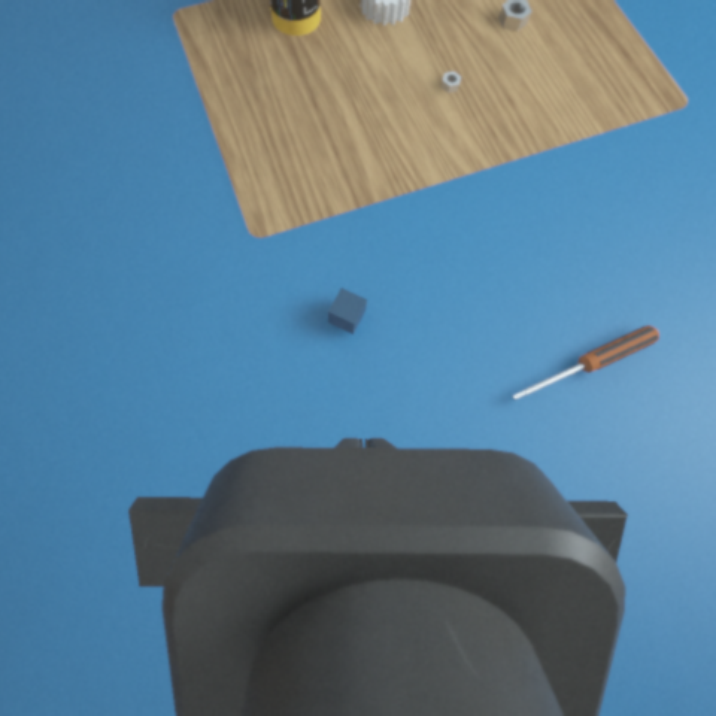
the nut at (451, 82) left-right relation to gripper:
Right
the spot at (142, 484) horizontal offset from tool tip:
5.9 inches to the left
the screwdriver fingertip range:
11.1 inches
